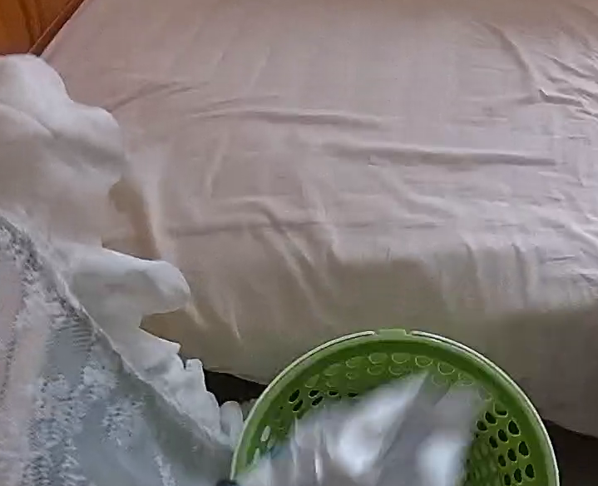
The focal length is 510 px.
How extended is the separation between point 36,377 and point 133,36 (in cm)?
70.0

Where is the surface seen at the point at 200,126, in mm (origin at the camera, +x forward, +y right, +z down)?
(618, -124, -146)

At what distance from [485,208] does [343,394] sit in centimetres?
25.0

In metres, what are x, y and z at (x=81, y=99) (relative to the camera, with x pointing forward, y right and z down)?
(0.671, -0.317, -0.216)

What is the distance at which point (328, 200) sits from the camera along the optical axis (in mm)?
542

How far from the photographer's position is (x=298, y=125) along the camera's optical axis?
2.006 ft

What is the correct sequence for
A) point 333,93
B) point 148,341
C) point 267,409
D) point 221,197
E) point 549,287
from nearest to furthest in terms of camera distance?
point 148,341, point 267,409, point 549,287, point 221,197, point 333,93

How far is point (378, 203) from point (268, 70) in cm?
27.5

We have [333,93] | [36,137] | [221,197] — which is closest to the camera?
[36,137]

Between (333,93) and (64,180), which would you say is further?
(333,93)

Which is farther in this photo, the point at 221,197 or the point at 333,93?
the point at 333,93

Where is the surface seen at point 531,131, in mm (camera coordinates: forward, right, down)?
(609, 288, -157)

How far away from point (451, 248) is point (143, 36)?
592 mm

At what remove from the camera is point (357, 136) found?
598 millimetres

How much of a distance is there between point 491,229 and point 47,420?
45.0cm

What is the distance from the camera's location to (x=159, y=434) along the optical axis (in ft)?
1.005

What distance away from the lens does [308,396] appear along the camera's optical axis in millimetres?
454

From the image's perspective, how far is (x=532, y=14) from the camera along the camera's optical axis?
79.1 cm

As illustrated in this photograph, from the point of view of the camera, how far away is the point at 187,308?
1.647ft

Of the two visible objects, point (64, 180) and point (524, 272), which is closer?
point (64, 180)

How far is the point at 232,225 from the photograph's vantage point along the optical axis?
20.94 inches

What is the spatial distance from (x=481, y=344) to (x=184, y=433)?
0.295 m

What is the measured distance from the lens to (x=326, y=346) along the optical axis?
421mm
